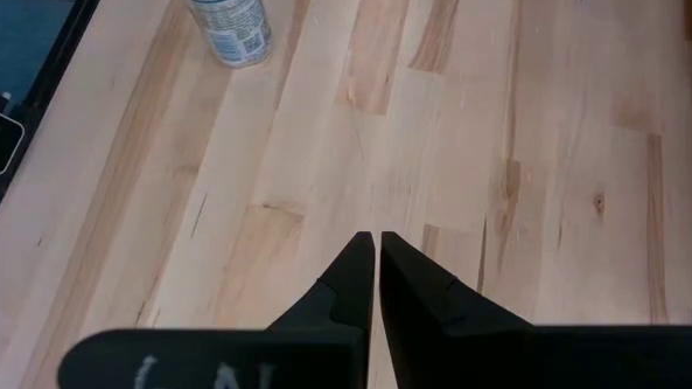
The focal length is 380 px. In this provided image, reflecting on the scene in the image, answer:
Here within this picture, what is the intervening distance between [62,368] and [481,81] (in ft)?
1.08

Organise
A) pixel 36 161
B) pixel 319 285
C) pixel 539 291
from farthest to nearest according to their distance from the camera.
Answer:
1. pixel 36 161
2. pixel 539 291
3. pixel 319 285

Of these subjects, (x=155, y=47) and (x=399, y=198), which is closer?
(x=399, y=198)

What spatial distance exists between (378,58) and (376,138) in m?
0.07

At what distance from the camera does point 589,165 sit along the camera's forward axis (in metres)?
0.29

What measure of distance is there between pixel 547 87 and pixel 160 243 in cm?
33.1

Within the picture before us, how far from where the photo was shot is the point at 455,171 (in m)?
0.29

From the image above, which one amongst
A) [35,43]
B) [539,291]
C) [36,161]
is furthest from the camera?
[35,43]

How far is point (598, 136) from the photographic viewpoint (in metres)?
0.30

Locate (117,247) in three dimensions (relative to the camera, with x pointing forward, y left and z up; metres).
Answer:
(0.278, 0.169, -0.039)

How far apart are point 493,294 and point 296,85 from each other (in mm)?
221

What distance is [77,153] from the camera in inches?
11.71

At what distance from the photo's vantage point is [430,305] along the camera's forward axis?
6.5cm

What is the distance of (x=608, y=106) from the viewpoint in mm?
306

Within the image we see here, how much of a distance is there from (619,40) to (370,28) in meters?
0.22

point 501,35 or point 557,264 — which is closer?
point 557,264

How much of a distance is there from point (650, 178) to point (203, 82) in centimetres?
36.5

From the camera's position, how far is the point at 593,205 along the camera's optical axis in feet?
0.94

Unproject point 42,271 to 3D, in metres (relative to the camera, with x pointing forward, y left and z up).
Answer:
(0.273, 0.221, -0.056)

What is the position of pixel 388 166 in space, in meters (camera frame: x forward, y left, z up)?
(0.294, -0.032, 0.022)

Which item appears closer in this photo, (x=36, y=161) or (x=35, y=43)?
(x=36, y=161)

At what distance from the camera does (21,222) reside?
28.3 cm

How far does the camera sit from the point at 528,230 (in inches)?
11.04
